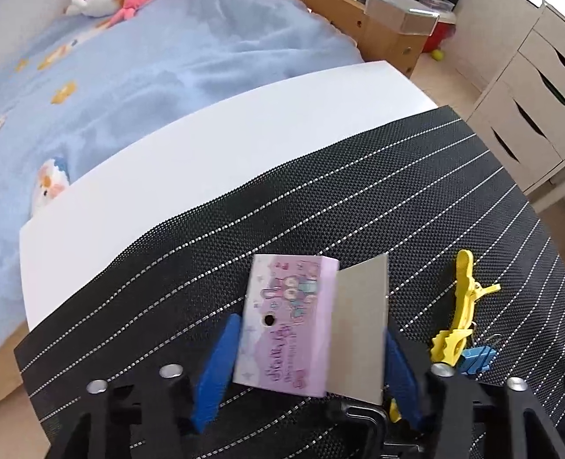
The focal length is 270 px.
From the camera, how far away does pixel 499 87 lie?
0.548m

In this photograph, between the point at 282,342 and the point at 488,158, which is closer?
the point at 282,342

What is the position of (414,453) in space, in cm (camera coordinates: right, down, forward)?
(6.3, 11.0, 8.6)

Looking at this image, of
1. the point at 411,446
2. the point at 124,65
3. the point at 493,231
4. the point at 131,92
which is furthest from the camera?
the point at 124,65

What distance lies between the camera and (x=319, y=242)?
0.145 metres

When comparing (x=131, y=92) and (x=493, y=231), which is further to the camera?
(x=131, y=92)

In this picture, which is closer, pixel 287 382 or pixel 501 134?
pixel 287 382

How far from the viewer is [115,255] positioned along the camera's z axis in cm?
14.1

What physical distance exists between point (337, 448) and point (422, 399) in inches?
2.81

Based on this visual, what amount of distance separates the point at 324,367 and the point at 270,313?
32 millimetres

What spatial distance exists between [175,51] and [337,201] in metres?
0.400

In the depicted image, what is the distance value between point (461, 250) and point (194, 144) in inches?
7.38

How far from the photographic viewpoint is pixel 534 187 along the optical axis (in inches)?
23.17

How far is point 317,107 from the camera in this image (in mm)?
191

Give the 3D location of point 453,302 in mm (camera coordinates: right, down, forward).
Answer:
(100, 42, 132)

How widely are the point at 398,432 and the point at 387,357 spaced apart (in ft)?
0.204

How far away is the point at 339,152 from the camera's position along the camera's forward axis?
0.562 feet

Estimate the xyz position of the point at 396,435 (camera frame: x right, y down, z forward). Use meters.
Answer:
(0.057, 0.105, 0.100)

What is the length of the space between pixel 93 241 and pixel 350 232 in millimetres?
163

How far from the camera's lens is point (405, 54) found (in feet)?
0.813

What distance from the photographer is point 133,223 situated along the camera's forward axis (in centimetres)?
14.9

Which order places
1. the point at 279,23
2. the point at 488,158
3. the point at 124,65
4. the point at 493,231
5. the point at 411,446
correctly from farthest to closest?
the point at 124,65 → the point at 279,23 → the point at 488,158 → the point at 493,231 → the point at 411,446

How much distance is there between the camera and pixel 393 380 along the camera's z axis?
0.258 feet
